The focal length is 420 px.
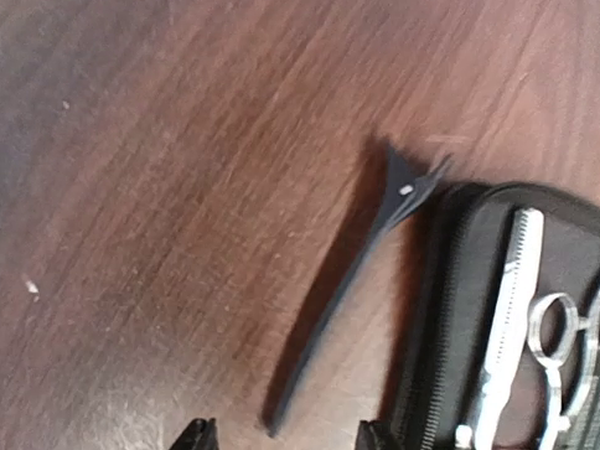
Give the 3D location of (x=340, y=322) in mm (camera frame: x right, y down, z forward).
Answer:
(14, 35, 144)

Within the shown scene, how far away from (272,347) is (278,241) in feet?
0.123

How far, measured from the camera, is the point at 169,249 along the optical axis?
14.2 centimetres

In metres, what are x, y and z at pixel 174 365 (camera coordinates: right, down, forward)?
(-0.044, 0.050, 0.138)

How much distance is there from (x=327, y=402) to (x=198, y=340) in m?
0.051

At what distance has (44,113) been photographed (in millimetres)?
142

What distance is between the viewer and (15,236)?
0.137 meters

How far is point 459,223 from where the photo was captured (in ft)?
0.446

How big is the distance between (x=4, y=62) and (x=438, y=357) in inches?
8.28

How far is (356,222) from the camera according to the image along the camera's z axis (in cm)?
14.8

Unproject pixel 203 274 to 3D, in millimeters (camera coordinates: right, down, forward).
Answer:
(-33, 17, 142)

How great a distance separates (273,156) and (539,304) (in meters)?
0.114

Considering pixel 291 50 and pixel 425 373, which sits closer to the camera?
pixel 425 373

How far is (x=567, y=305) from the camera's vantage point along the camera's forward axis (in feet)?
0.456

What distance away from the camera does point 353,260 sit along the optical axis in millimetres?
144

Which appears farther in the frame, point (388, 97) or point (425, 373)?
point (388, 97)

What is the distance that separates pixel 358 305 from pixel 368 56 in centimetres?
9.5

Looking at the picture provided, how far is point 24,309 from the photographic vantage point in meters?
0.135

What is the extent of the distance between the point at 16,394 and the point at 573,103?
0.273m

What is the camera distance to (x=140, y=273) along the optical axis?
14.0 cm
